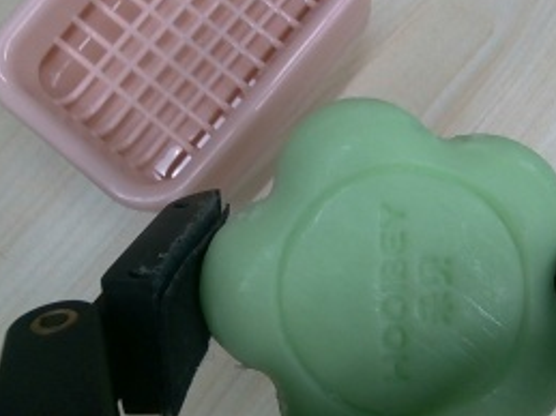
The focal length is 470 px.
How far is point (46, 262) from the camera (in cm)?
17.8
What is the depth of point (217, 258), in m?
0.076
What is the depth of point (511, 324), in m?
0.073
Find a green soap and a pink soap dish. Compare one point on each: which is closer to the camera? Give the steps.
Green soap: at (378, 296), depth: about 7.2 cm
Pink soap dish: at (166, 48), depth: about 17.0 cm
Compare the depths: 7.2 < 17.0
Closer to the camera: green soap
